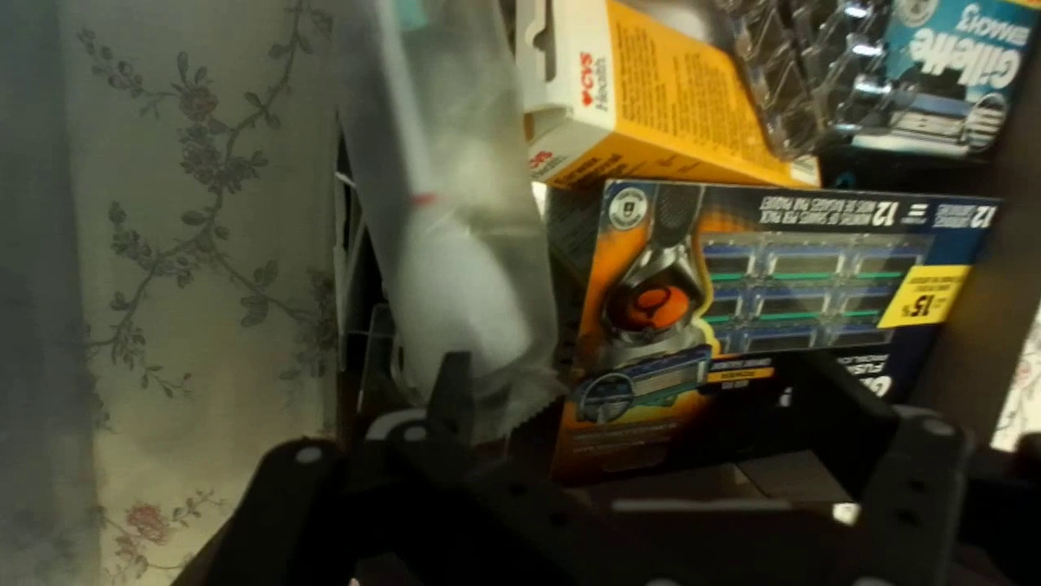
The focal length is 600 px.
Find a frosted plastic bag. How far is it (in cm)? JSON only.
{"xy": [424, 62], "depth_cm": 15.7}
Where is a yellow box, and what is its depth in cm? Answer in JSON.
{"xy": [641, 115], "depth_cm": 19.1}
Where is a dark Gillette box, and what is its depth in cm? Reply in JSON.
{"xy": [717, 275], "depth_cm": 22.8}
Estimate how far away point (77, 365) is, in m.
0.27
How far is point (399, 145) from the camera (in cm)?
15.8
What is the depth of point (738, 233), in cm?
22.3
